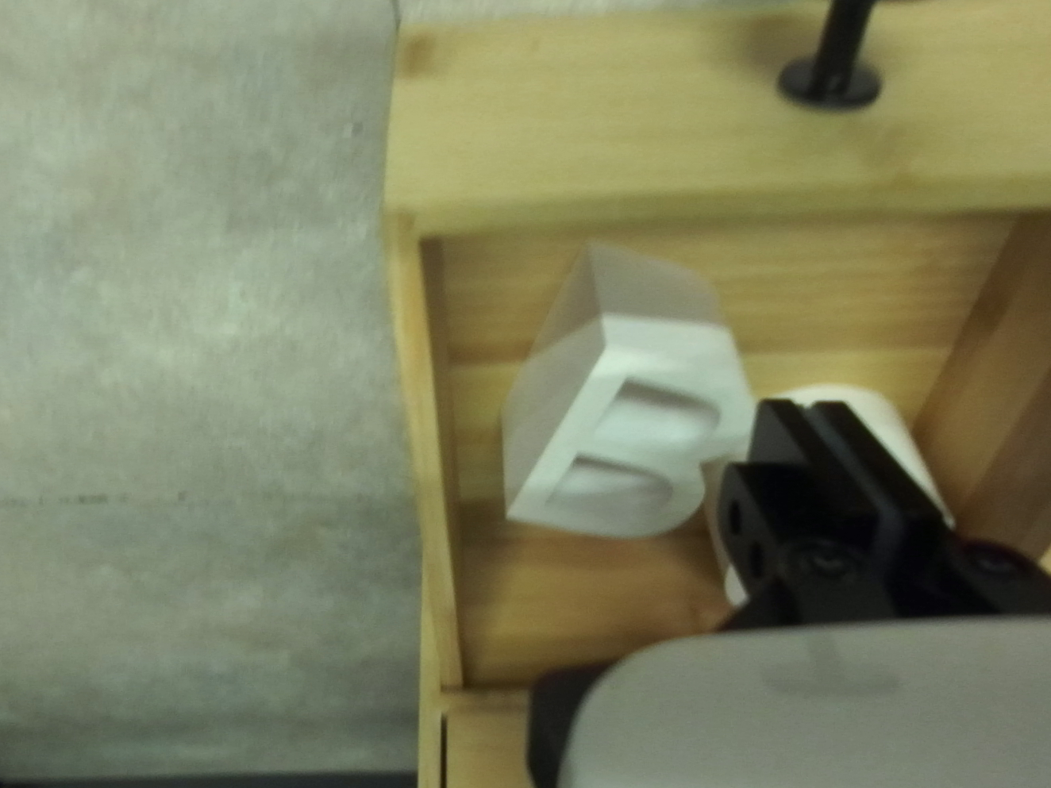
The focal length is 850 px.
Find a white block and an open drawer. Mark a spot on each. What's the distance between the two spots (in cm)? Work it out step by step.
White block: at (643, 340), depth ~ 19.1 cm
Open drawer: at (425, 476), depth ~ 18.0 cm
Difference across the image ~ 5.7 cm
Depth difference = 19.1 - 18.0 = 1.1 cm
Straight-line distance = sqrt(difference across the image**2 + depth difference**2) = sqrt(5.7**2 + 1.1**2) = 5.8 cm
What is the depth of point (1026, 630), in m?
0.08
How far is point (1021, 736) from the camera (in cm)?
7.0
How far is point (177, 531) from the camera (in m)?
0.33
